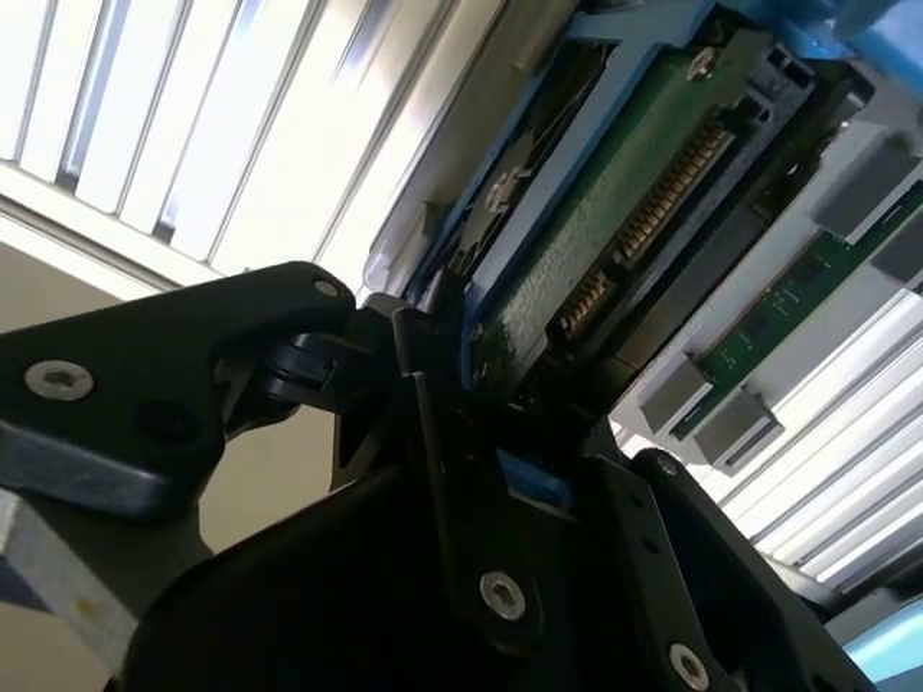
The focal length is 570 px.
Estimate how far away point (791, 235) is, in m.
0.234
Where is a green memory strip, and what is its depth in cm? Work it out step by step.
Location: (828, 260)
Endpoints: (773, 283), (806, 317)
Size in the image = sqrt((806 - 773)^2 + (317 - 283)^2) = 47 px
Actual size ≈ 1.9 cm
Distance from the camera = focal length * actual size / size in the image = 570 * 1.9 / 47 = 23.0 cm
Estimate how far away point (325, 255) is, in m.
0.247
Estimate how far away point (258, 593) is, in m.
0.062
